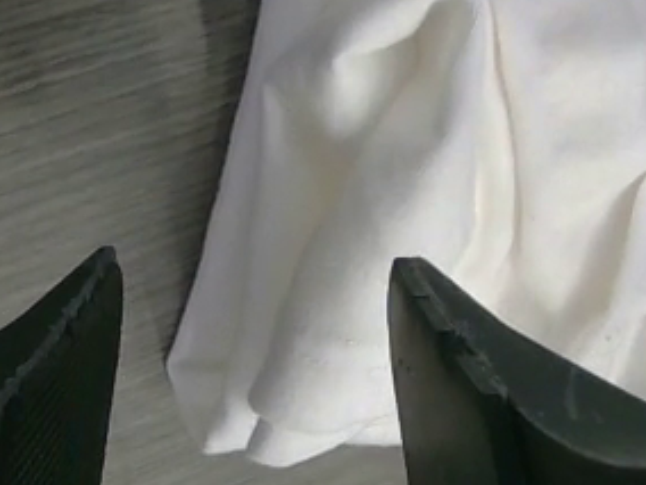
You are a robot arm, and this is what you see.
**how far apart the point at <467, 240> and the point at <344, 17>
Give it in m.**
0.053 m

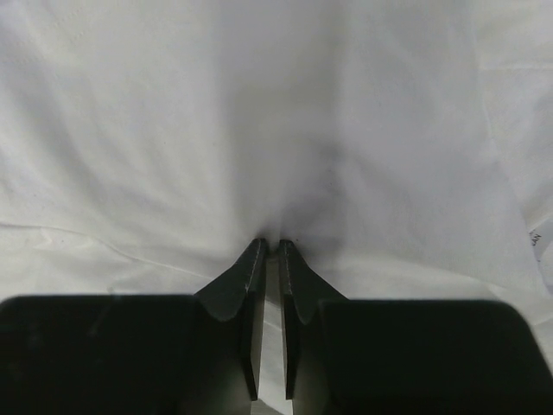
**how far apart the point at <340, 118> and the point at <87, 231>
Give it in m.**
0.131 m

